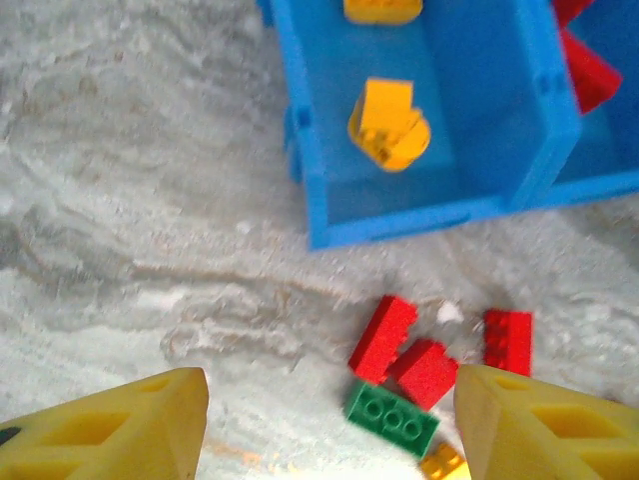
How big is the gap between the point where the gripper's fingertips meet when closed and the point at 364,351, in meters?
0.194

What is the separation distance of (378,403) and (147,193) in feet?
0.774

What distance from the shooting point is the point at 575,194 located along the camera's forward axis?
0.283 m

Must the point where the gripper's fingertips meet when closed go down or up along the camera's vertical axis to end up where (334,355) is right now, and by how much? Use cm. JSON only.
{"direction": "down", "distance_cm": 5.4}

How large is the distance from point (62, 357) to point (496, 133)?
35.0 cm

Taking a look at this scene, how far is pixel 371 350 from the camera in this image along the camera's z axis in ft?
0.909

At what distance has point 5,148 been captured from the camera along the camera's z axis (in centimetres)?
29.6

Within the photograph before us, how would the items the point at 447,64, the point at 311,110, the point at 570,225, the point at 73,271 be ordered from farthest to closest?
the point at 570,225, the point at 447,64, the point at 73,271, the point at 311,110

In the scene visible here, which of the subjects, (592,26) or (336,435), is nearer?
(336,435)

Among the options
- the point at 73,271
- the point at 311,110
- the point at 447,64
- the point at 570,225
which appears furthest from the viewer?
the point at 570,225

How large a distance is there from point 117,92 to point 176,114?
49 millimetres

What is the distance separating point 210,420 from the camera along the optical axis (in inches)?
11.42

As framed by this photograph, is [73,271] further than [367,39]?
No

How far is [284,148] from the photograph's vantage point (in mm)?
317

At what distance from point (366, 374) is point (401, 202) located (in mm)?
138

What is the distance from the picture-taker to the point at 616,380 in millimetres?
328

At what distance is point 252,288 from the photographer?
0.304 meters

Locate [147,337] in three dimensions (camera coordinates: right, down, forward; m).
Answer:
(-0.133, 0.072, 0.292)

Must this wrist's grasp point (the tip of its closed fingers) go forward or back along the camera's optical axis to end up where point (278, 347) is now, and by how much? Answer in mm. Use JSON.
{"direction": "forward", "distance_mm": 208}

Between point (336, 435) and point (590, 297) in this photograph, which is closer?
point (336, 435)

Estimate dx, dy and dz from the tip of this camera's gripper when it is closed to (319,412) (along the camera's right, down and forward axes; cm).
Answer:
(-0.5, 9.6, 20.6)

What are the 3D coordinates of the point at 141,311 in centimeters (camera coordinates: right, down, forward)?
(-13.8, 5.3, 29.3)

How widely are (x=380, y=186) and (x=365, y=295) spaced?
0.293 feet

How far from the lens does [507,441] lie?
0.220ft

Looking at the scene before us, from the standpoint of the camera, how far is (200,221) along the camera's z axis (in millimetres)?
305

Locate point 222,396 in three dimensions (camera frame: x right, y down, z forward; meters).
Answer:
(-0.077, 0.117, 0.293)

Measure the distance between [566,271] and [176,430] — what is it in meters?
0.350
